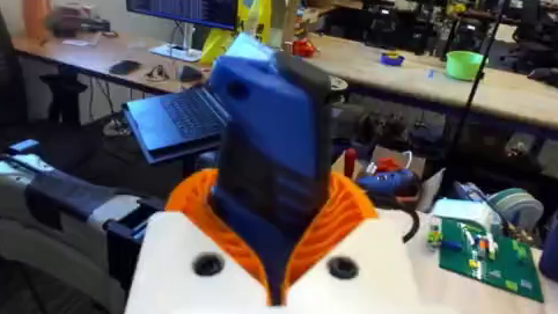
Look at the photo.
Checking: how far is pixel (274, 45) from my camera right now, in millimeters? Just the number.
2354
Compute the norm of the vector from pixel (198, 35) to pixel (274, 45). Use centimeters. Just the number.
43.9
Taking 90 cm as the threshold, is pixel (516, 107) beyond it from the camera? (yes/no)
Yes
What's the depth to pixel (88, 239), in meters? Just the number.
0.409
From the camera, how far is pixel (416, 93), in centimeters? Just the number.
208.0
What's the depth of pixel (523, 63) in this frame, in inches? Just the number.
237.5
